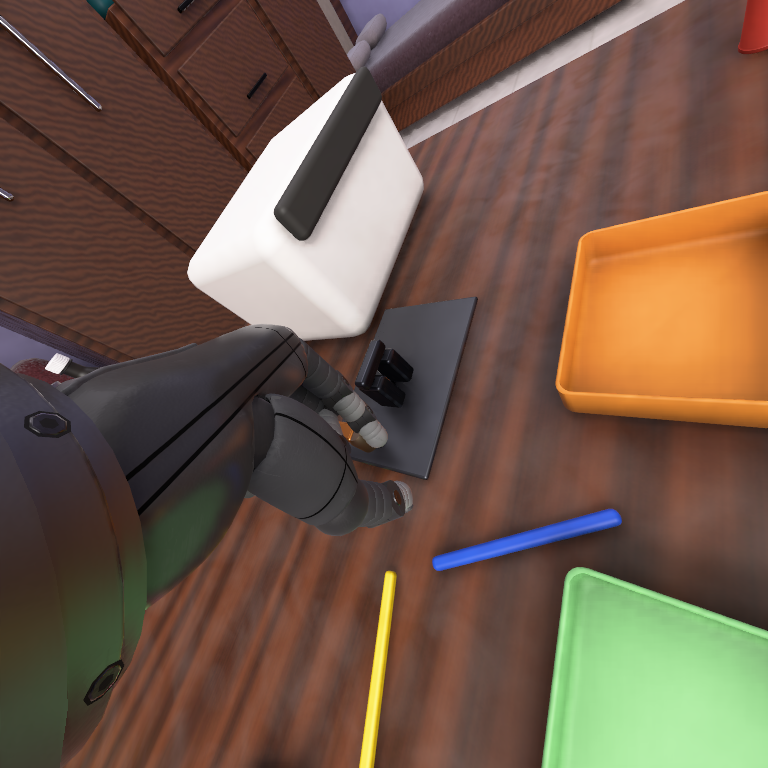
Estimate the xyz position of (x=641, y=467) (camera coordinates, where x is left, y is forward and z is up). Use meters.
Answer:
(-0.163, 0.203, -0.053)

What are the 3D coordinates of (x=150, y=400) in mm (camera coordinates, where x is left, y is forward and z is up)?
(40, 55, -3)

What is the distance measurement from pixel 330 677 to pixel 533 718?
15.3cm

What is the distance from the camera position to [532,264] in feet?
1.07

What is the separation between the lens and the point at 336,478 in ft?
0.28

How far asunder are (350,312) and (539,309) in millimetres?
208

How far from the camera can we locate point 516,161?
0.42 meters

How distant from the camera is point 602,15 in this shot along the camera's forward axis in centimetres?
183.3

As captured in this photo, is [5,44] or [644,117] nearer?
[644,117]

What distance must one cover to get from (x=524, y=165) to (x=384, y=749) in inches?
22.91

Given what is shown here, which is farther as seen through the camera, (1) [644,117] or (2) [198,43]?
(2) [198,43]

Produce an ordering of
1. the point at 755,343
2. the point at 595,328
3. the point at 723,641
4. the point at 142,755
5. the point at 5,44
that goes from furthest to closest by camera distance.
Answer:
the point at 5,44 → the point at 142,755 → the point at 595,328 → the point at 755,343 → the point at 723,641

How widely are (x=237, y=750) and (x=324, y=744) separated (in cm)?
9.8

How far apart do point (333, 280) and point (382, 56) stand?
9.823ft

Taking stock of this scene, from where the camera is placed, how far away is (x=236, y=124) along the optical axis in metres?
1.60

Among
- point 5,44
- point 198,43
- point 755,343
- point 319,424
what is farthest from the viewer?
point 198,43

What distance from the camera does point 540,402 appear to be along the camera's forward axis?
0.845 ft

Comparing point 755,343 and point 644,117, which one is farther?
point 644,117

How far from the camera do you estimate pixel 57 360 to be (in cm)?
47.6

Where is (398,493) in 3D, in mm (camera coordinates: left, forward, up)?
(-6, 125, -43)

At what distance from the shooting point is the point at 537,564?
21.0 centimetres

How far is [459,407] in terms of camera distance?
11.74 inches

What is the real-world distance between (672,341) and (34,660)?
30.6 centimetres
